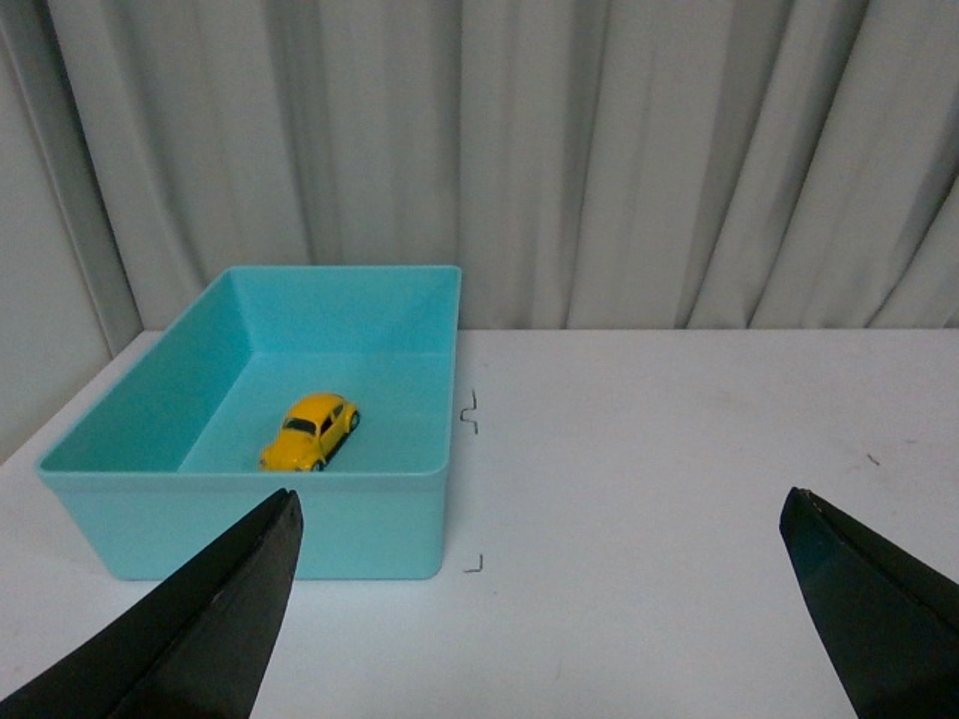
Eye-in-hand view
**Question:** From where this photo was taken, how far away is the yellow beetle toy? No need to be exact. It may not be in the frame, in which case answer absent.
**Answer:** ~459 millimeters.

